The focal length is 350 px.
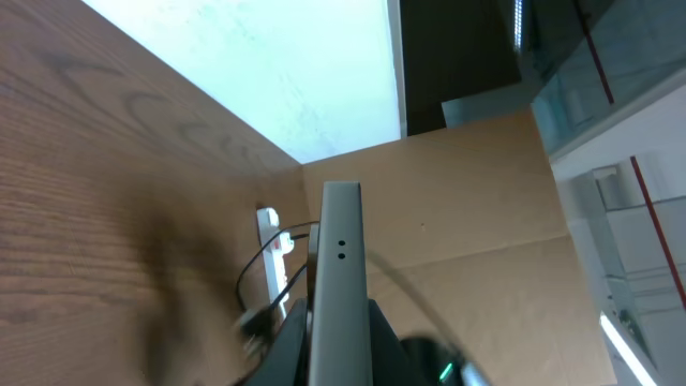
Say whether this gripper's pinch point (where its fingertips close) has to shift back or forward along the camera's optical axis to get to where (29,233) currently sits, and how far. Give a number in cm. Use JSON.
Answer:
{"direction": "forward", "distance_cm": 20.1}

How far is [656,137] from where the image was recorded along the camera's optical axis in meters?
2.05

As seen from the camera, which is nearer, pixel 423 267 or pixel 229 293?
pixel 229 293

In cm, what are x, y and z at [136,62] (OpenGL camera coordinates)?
(-29.3, 18.3, -48.3)

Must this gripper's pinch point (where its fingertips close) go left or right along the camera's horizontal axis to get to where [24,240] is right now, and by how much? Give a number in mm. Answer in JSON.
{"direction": "left", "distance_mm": 271}

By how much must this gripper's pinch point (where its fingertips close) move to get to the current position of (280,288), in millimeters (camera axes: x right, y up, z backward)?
(-139, -171, -651)

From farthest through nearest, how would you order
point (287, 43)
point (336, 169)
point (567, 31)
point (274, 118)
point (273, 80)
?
point (567, 31) → point (336, 169) → point (274, 118) → point (273, 80) → point (287, 43)

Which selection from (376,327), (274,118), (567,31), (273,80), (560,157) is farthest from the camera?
(567,31)

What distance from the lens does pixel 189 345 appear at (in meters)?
0.46

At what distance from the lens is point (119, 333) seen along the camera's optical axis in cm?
36.2

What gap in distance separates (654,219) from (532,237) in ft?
8.23

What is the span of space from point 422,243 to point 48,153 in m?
0.92

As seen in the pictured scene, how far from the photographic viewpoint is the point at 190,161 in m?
0.56

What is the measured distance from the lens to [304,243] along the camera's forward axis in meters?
1.09

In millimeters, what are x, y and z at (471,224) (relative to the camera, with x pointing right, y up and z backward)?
(375, -93, -1039)

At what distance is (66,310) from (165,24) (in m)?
0.37

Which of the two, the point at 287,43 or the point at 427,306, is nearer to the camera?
the point at 287,43

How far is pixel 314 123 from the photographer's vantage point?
903 mm

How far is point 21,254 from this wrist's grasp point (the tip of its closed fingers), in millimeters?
331

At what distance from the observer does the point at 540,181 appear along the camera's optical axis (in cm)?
100.9

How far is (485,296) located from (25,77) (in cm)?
106.7

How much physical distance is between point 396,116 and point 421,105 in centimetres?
17.2

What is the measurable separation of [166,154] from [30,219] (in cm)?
22.0

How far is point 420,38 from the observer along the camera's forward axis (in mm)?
790

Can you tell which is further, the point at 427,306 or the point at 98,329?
the point at 427,306

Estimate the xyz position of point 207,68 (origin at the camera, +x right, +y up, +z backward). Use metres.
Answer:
(-0.233, 0.212, -0.586)

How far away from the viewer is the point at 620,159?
2506 millimetres
